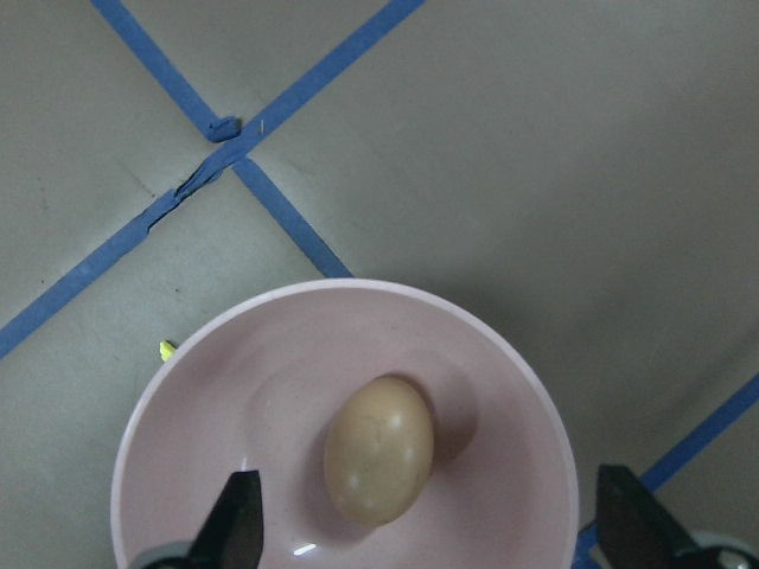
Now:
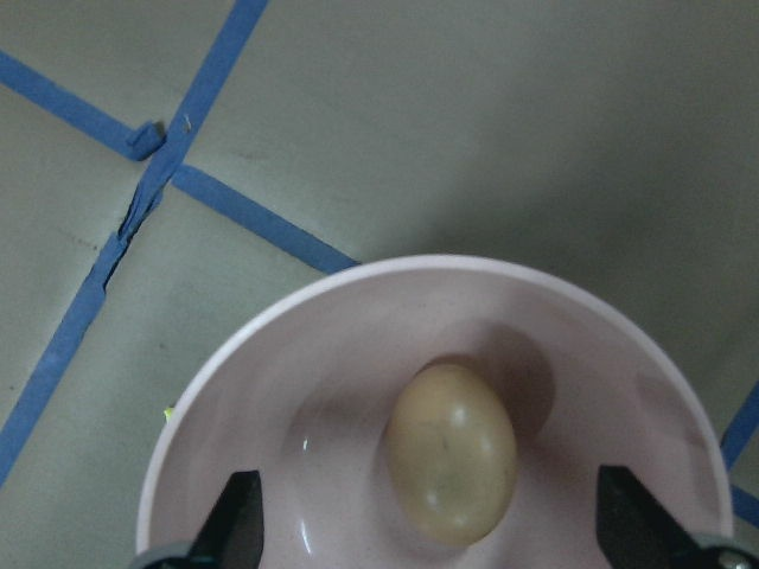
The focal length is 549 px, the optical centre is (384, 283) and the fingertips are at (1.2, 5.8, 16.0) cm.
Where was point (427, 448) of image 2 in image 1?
[363, 437]
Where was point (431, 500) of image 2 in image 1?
[353, 479]
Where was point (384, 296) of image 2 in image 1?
[370, 309]
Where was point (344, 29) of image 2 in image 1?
[405, 101]
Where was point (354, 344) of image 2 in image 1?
[332, 339]
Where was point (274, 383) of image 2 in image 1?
[259, 350]
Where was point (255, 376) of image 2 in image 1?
[247, 339]
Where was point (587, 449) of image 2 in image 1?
[486, 483]
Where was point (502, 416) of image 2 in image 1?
[428, 433]
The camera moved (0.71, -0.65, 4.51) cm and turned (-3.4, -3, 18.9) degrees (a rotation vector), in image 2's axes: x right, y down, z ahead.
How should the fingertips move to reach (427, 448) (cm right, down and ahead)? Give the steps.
Same point in image 1: (363, 437)
Lens distortion: small
Without the rotation = (363, 437) rotated by (3.4, 3, -18.9) degrees = (436, 397)
Parallax in y = 397 - 448 = -51 px
Pixels from centre = 397 - 283 = 114 px
Depth = (focal length × move down - pixels from centre × move ahead) / parallax = (549 × (-0.65) - 114 × 4.51) / (-51) = (-356.85 - 514.14) / (-51) = -870.99 / (-51) = 17.1 cm
Right of the camera = (x - centre x) × depth / focal length = (427 - 384) × 17.1 / 549 = 1.3 cm
Down from the camera = (y - centre y) × depth / focal length = (448 - 283) × 17.1 / 549 = 5.1 cm
From the fingertips = (right, down, depth) - fingertips = (1.3, 5.1, 17.1) - (1.2, 5.8, 16.0) = (0.1, -0.7, 1.1) cm
Between the fingers? maybe
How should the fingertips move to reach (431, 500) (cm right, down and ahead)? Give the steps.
Same point in image 1: (353, 479)
Lens distortion: small
Without the rotation = (353, 479) rotated by (3.4, 3, -18.9) degrees = (440, 439)
Parallax in y = 439 - 500 = -61 px
Pixels from centre = 439 - 283 = 156 px
Depth = (focal length × move down - pixels from centre × move ahead) / parallax = (549 × (-0.65) - 156 × 4.51) / (-61) = (-356.85 - 703.56) / (-61) = -1060.41 / (-61) = 17.4 cm
Right of the camera = (x - centre x) × depth / focal length = (431 - 384) × 17.4 / 549 = 1.5 cm
Down from the camera = (y - centre y) × depth / focal length = (500 - 283) × 17.4 / 549 = 6.9 cm
From the fingertips = (right, down, depth) - fingertips = (1.5, 6.9, 17.4) - (1.2, 5.8, 16.0) = (0.3, 1.1, 1.4) cm
Between the fingers? maybe
